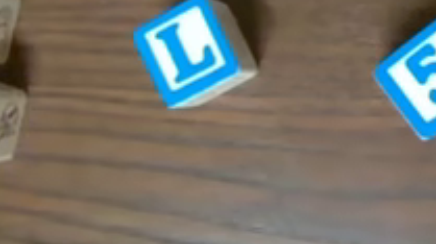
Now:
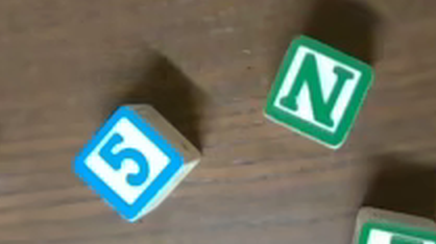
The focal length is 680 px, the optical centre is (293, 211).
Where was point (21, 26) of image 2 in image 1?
out of view
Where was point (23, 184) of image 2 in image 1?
[288, 87]
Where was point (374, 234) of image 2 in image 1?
out of view
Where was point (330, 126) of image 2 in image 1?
out of view
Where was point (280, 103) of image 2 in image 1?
out of view
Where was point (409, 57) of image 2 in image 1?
out of view
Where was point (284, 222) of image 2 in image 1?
out of view
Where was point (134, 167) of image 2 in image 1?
out of view
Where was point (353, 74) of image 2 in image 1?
out of view
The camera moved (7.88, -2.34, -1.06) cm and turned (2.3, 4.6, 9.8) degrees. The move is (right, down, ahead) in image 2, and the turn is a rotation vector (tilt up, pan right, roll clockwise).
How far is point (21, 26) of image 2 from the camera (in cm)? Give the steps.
In image 1: out of view, so can't triangulate
Depth by eye ≈ 26.3 cm
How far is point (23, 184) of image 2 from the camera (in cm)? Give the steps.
In image 1: (288, 87)
Lens distortion: small
Without the rotation = (288, 87) rotated by (-2.3, -4.6, -9.8) degrees = (215, 122)
Parallax in x = 215 − 23 = 192 px
Pixels from centre = 215 − 293 = -78 px
Depth = (focal length × move right − pixels from centre × move ahead) / parallax = (680 × 7.88 − (-78) × (-1.06)) / 192 = (5358.4 − 82.68) / 192 = 5275.72 / 192 = 27.5 cm
